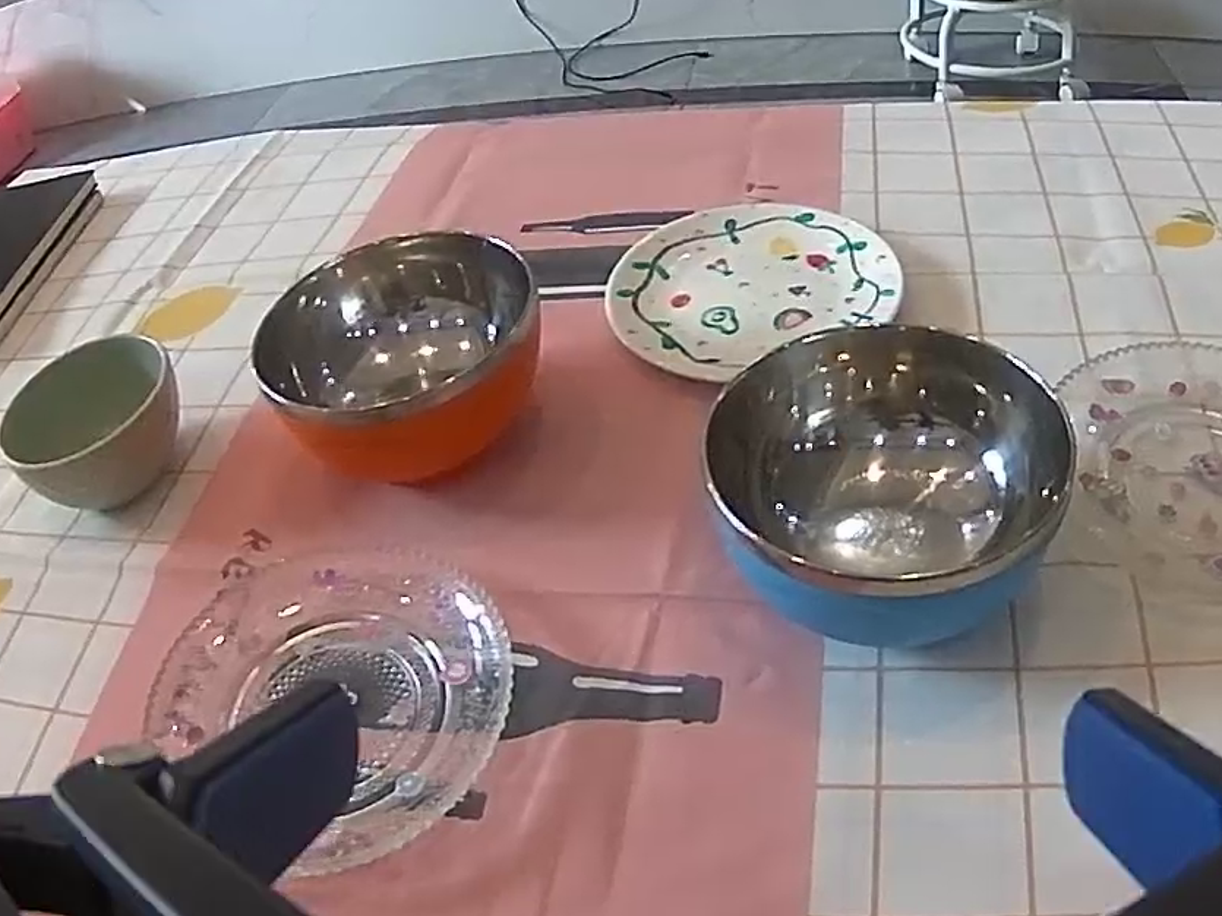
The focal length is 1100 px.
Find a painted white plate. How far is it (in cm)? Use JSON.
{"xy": [710, 291], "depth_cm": 55.5}
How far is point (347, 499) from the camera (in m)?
0.476
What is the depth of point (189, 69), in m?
1.907
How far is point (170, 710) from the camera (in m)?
0.393
